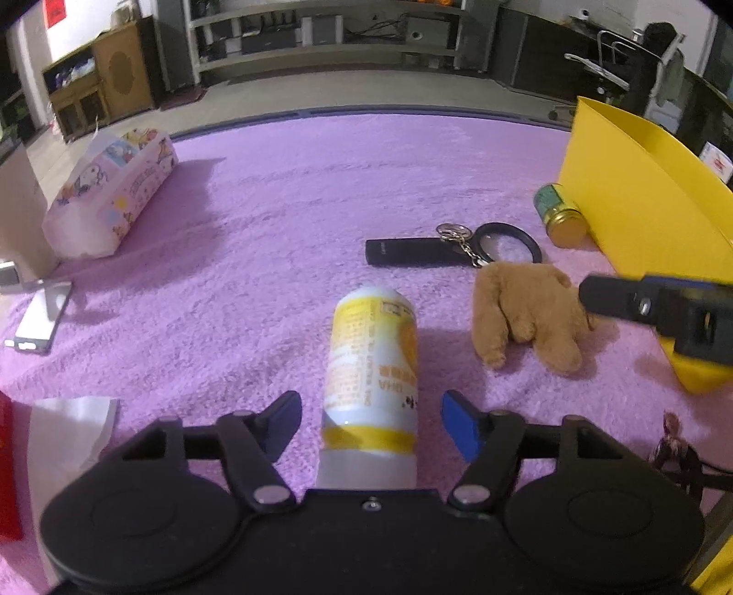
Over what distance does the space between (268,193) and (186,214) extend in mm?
81

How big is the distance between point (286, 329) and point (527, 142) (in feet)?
1.352

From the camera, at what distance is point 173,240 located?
250 millimetres

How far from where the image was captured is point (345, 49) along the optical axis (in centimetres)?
155.1

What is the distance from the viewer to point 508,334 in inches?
8.22

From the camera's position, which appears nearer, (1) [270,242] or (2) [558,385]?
(2) [558,385]

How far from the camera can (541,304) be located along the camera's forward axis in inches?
7.67

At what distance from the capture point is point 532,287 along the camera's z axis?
0.201m

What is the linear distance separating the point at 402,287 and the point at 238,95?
188.7cm

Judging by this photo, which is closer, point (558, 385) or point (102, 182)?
point (558, 385)

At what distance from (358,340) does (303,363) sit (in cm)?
6.4

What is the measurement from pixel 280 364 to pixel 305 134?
0.978 ft

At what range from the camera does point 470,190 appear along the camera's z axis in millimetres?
306

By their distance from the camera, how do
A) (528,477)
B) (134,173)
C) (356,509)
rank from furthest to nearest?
1. (134,173)
2. (528,477)
3. (356,509)

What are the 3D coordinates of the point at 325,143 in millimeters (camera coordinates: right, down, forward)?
(-55, -193, 348)

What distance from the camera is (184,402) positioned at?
17.2 centimetres

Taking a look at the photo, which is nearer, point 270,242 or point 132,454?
point 132,454

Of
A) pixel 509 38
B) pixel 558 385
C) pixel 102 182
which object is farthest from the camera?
pixel 509 38

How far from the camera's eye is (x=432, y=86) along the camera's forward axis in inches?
63.30

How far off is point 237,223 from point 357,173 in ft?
0.413

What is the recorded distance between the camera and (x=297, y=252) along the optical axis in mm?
245

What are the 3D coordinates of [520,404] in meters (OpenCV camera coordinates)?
(0.087, 0.054, 0.183)

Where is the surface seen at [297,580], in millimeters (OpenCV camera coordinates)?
(-11, 40, 38)
